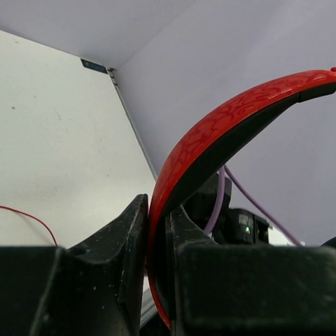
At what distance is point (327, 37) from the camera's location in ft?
2.247

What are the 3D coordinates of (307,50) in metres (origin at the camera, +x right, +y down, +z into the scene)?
(0.361, -0.305, 0.710)

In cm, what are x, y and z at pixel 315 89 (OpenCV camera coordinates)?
(5.4, -2.9, 10.0)

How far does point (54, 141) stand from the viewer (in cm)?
63.4

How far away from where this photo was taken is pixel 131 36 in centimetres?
88.5

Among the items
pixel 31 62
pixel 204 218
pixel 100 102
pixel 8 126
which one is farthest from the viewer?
pixel 100 102

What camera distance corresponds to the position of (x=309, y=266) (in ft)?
0.112

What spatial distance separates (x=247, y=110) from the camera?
100mm

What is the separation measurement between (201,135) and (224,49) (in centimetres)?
80.5

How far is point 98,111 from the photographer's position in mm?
813

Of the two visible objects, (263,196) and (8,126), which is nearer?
(8,126)

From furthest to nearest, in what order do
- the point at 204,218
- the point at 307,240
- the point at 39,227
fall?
the point at 307,240 > the point at 39,227 > the point at 204,218

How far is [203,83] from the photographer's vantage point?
85.8cm

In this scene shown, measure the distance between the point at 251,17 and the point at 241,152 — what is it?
1.260 feet

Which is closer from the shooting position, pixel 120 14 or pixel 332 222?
pixel 332 222

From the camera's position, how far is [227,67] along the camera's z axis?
2.683ft

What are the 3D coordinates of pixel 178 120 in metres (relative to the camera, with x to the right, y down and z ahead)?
(0.036, -0.155, 0.907)

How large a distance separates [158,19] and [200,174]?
890 millimetres

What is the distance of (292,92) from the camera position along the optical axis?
0.325 feet

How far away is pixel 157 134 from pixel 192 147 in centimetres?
85.1

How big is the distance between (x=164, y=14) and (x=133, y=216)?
0.897 metres

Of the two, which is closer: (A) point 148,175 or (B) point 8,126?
(B) point 8,126

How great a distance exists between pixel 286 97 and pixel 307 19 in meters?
0.771
